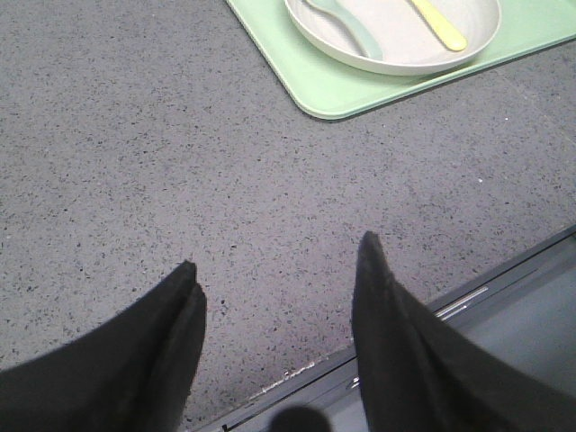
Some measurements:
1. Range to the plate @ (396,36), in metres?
approximately 0.457 m
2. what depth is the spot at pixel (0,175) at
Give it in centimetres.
approximately 34.5 cm
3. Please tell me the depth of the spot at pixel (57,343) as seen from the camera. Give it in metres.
approximately 0.283 m
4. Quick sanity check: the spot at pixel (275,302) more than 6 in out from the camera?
yes
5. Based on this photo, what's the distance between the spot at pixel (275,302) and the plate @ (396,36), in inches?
approximately 12.1 in
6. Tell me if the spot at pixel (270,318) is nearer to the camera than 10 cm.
no
